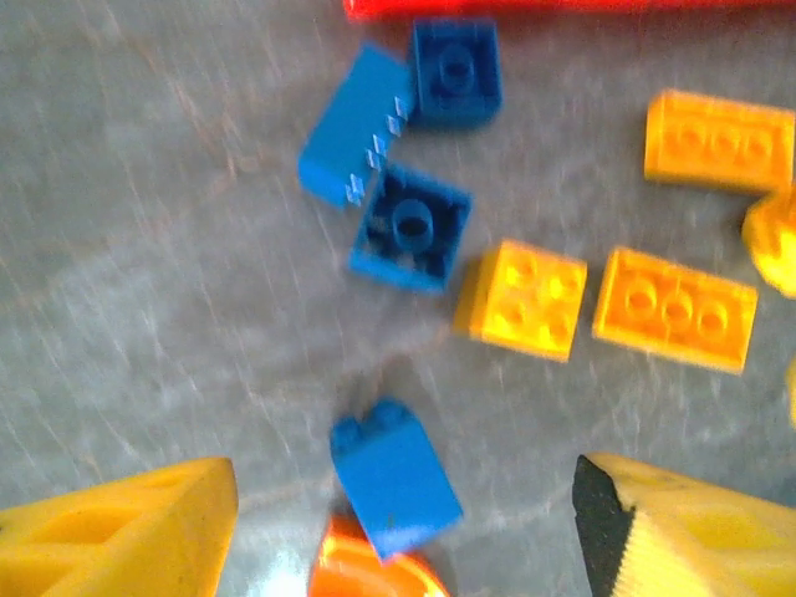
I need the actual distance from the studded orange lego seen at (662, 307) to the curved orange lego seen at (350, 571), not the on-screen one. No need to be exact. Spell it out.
fifteen centimetres

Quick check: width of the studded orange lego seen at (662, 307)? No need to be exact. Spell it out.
four centimetres

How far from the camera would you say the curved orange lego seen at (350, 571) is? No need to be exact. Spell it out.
eighteen centimetres

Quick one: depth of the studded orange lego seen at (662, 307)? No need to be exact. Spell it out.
nineteen centimetres

